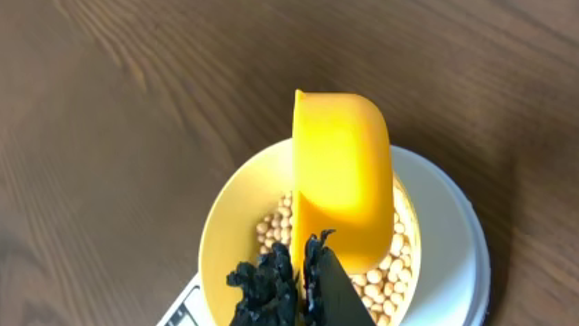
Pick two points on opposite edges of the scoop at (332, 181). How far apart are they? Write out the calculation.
Actual span ≈ 3.0 cm
Opposite edges: (293, 181), (392, 183)
Apparent span = √((392 - 293)² + (183 - 181)²) = 99 px
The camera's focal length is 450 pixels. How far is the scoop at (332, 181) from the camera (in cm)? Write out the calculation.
Depth = focal length × actual span / apparent span = 450 × 3.0 / 99 = 13.6 cm
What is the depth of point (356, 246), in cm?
12.8
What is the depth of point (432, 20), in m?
0.344
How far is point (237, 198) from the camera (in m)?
0.261
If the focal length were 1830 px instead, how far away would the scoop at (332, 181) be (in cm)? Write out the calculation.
Depth = focal length × actual span / apparent span = 1830 × 3.0 / 99 = 55.5 cm
